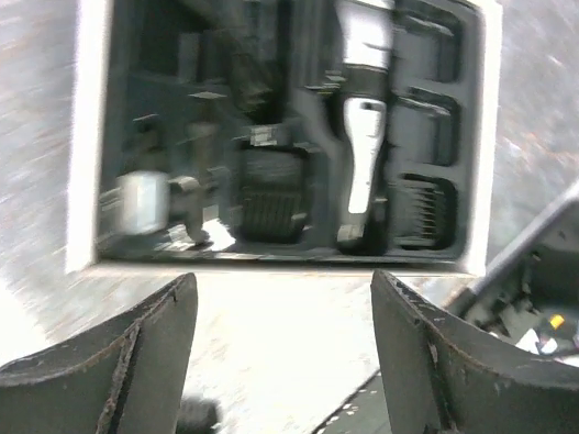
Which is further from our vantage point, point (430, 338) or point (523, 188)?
point (523, 188)

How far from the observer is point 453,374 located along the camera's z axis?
0.076 m

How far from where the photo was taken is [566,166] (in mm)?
450

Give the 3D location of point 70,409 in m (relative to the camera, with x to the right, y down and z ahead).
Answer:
(-0.032, 0.028, 0.062)

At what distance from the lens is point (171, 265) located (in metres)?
0.234

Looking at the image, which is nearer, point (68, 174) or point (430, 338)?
point (430, 338)

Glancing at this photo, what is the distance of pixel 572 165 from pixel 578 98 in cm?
7.1

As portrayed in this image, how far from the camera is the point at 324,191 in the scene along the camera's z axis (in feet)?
0.908

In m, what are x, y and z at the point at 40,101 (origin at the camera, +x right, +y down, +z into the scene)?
(-0.147, -0.068, 0.254)

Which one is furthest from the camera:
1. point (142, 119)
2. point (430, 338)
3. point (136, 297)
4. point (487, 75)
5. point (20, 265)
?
point (487, 75)

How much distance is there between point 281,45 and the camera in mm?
283

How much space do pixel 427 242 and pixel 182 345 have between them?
23.1 centimetres

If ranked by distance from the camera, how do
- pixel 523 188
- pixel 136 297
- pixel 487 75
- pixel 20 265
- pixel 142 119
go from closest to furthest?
pixel 142 119, pixel 20 265, pixel 136 297, pixel 487 75, pixel 523 188

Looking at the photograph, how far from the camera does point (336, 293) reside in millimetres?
338

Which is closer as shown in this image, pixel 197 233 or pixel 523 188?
pixel 197 233

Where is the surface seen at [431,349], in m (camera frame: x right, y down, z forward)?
(0.029, 0.028, 0.088)

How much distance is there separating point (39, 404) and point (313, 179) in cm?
23.1

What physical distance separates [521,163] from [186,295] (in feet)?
1.300

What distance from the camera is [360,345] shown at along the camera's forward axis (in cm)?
34.8

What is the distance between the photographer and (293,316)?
32.3 cm

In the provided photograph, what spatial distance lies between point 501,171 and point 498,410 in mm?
397

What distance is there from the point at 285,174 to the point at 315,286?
104 millimetres

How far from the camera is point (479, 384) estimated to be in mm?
66
